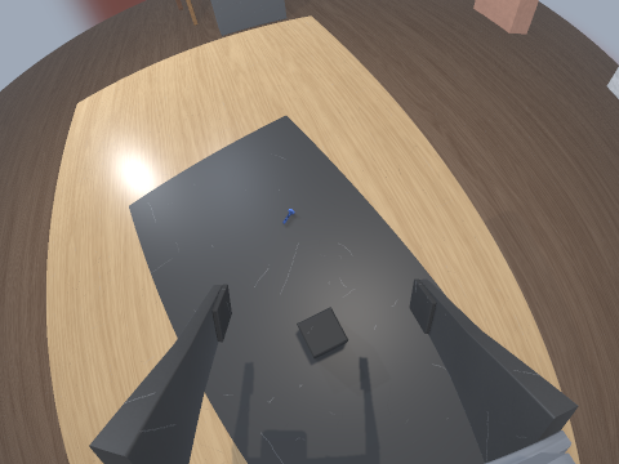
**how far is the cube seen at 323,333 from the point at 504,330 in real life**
0.2 metres.

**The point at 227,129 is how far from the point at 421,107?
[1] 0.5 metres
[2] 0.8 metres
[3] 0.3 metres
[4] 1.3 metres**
4

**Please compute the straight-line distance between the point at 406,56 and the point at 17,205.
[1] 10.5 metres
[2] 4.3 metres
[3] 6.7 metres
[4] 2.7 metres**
4

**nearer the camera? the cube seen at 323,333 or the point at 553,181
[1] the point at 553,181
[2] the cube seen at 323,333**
2

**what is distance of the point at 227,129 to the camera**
0.4 metres.

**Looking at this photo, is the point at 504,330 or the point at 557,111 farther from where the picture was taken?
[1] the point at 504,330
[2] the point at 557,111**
2

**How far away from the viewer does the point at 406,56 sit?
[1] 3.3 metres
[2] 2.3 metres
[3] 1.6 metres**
3

